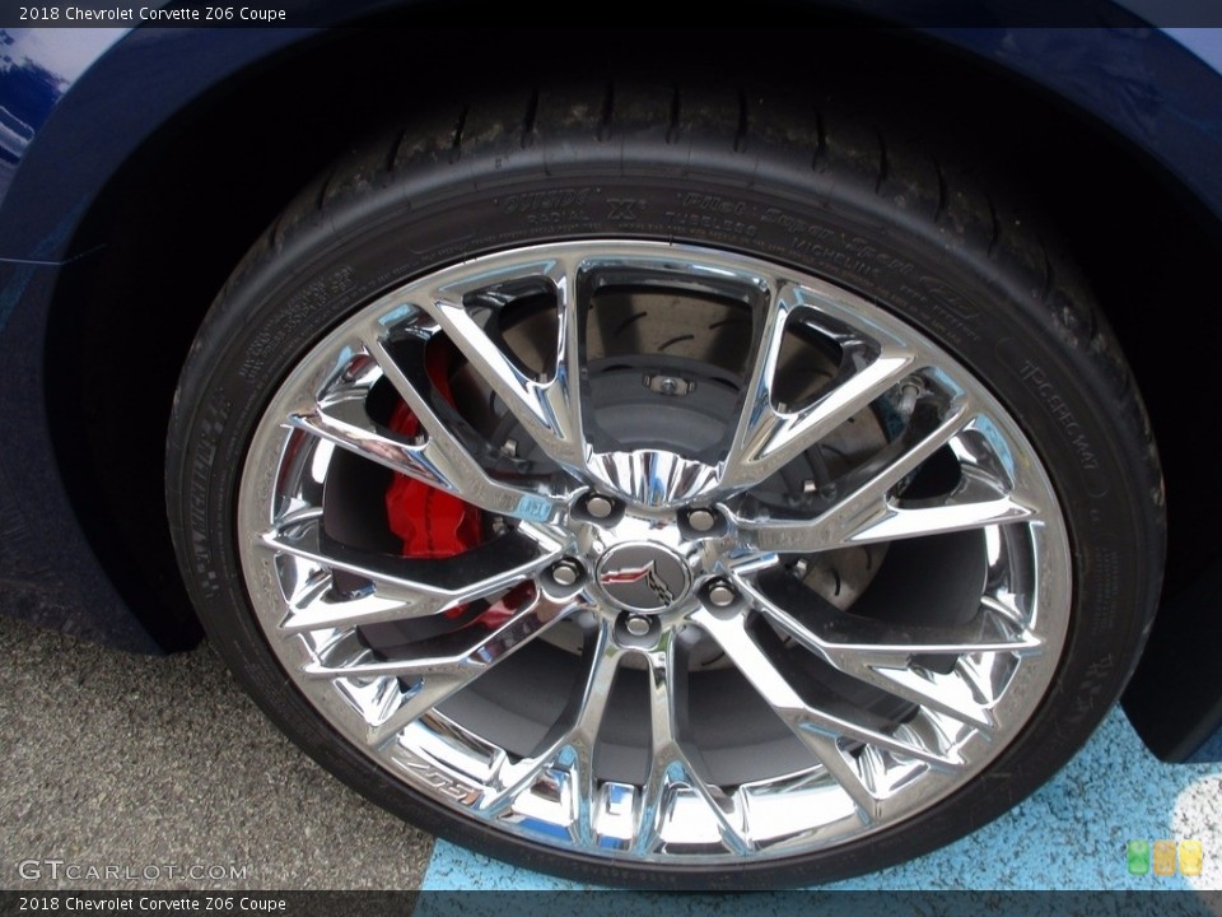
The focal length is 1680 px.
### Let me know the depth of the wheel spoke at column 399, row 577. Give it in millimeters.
1116 mm

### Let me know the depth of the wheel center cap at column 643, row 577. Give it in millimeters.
1095 mm

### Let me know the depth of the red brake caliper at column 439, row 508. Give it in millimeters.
1205 mm

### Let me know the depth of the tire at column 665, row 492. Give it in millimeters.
1068 mm

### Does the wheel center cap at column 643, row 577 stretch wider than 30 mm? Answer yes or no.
Yes

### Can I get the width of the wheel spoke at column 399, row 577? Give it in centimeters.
4.1 cm

